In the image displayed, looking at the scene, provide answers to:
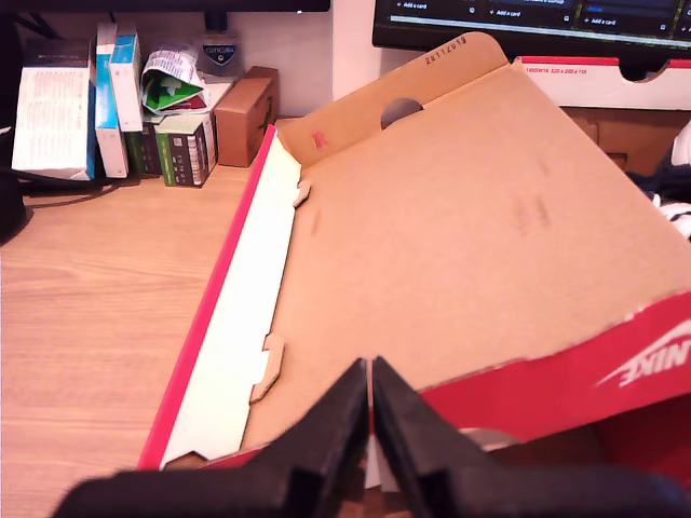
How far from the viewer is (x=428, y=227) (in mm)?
279

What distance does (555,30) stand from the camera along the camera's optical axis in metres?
0.42

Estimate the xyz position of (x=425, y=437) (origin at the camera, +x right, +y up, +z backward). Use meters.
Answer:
(0.012, -0.030, -0.088)

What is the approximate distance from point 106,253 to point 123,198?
3.28 inches

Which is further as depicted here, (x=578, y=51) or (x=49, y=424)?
(x=578, y=51)

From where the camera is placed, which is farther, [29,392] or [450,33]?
[450,33]

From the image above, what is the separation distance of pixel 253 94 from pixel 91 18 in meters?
0.18

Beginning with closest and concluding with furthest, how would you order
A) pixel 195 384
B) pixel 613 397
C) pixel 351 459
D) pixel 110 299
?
pixel 351 459 → pixel 613 397 → pixel 195 384 → pixel 110 299

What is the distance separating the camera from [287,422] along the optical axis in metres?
0.23

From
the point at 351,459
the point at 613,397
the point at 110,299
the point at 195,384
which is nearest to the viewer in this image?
the point at 351,459

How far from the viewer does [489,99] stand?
358 millimetres

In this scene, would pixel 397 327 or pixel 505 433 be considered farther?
pixel 397 327

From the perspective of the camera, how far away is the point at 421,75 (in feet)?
1.32

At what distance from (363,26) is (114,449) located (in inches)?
18.28

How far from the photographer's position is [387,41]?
449mm

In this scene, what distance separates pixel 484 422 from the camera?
14.5 centimetres

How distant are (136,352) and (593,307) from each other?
235 mm

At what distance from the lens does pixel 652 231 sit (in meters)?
0.20

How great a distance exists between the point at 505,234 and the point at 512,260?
0.02 meters

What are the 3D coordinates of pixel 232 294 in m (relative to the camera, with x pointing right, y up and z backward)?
(-0.069, -0.014, -0.268)

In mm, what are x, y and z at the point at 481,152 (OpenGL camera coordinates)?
(77, 74, -308)

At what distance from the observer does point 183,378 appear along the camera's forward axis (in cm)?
21.2

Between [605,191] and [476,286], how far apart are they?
75 mm
